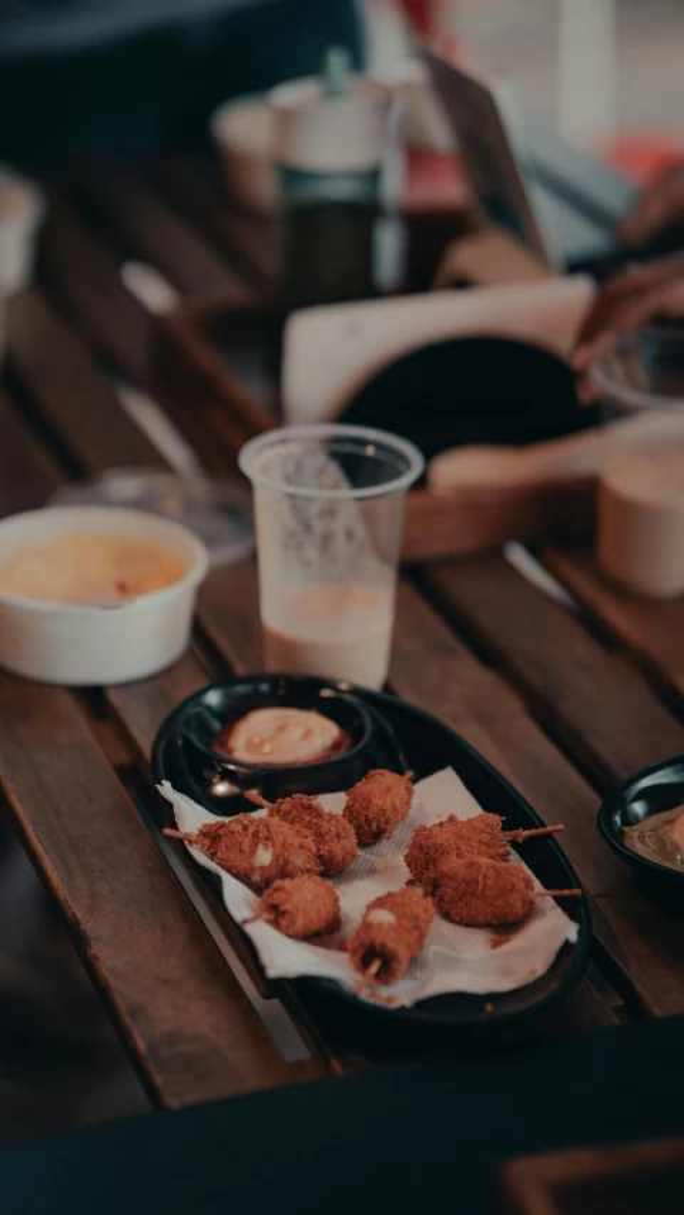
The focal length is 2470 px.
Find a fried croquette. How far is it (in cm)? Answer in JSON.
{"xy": [462, 842], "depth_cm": 101.5}
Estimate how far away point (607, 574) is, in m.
1.34
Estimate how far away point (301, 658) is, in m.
1.19
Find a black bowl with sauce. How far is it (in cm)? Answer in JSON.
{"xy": [267, 778], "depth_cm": 108.8}
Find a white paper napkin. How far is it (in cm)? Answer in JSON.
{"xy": [381, 876], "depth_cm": 103.6}
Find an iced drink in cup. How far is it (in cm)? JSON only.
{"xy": [328, 546], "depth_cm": 119.5}
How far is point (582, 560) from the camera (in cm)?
136.0
